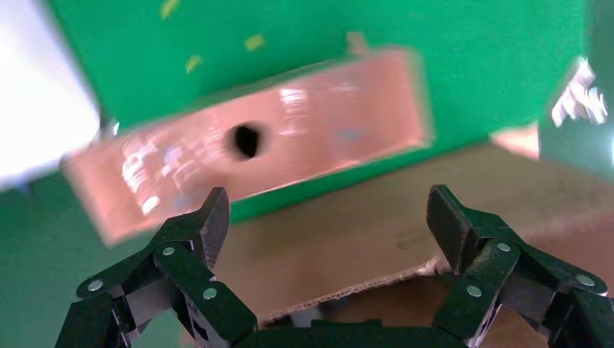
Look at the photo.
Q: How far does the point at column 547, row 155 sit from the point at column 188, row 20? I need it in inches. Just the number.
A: 19.3
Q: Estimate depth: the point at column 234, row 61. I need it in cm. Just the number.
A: 37.4
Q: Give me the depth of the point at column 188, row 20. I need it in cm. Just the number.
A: 35.9
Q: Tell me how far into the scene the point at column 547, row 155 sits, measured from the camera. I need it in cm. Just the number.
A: 42.5
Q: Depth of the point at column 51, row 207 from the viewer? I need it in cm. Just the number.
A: 43.0
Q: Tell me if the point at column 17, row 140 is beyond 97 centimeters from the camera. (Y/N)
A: N
